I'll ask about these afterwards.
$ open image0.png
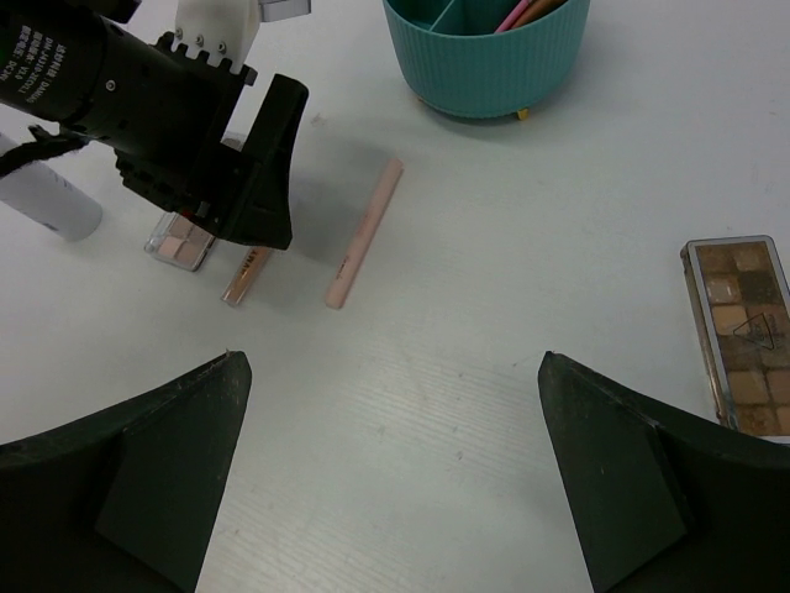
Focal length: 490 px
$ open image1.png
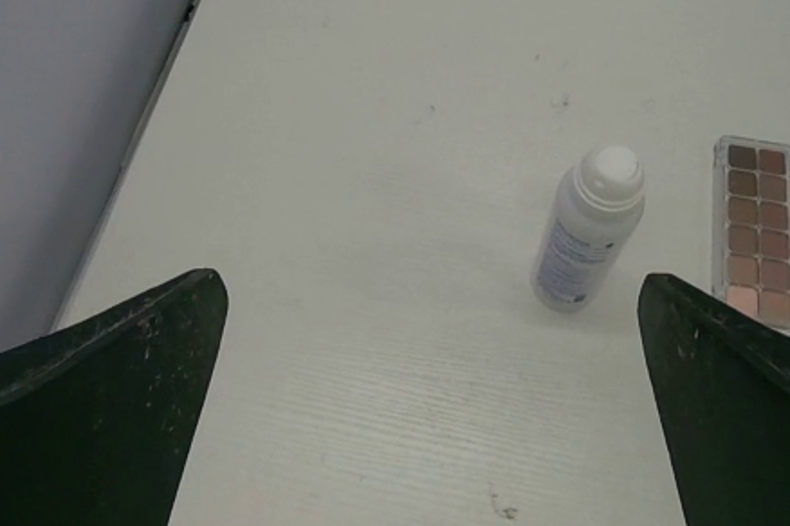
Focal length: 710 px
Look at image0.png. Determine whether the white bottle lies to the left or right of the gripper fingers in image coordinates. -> Left.
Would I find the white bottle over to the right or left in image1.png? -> Right.
